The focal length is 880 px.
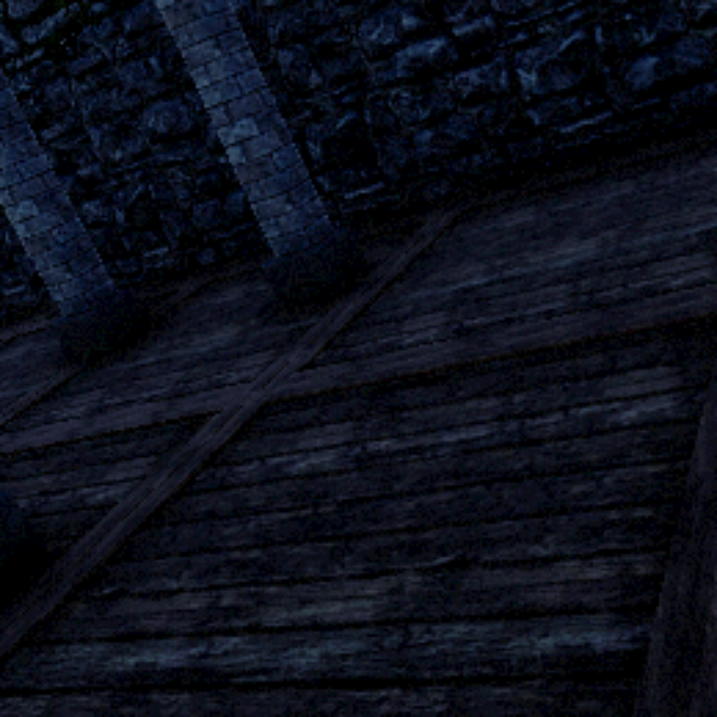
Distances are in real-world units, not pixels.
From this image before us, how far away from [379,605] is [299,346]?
302 cm

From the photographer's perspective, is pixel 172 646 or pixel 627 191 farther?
pixel 627 191

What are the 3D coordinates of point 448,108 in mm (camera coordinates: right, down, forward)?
(823, -2280, 7776)

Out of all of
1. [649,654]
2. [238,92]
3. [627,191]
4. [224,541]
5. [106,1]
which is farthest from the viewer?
[106,1]

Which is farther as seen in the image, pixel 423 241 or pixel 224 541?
pixel 423 241

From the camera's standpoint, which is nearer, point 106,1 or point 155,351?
point 155,351

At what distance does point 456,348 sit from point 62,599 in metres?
2.05

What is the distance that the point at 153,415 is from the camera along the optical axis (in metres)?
5.96

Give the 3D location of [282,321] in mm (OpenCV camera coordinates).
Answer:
(-515, -320, 6823)

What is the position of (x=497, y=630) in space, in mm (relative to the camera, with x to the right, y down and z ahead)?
(427, 765, 2706)

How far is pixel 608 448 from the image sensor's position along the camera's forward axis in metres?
3.25

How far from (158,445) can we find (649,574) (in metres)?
3.51

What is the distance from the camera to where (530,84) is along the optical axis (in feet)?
23.8

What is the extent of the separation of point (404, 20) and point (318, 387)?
4089 mm

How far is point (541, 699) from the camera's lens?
2.40m

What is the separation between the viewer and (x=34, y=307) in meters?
12.8

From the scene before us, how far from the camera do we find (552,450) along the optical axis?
11.2ft

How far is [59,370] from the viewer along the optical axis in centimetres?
847

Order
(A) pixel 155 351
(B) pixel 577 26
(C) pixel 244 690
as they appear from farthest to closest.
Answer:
(A) pixel 155 351 > (B) pixel 577 26 > (C) pixel 244 690

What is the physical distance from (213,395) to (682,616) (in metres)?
3.87

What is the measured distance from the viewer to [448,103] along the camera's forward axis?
774 cm

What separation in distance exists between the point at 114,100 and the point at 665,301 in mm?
7691

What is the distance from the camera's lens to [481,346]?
4571 mm
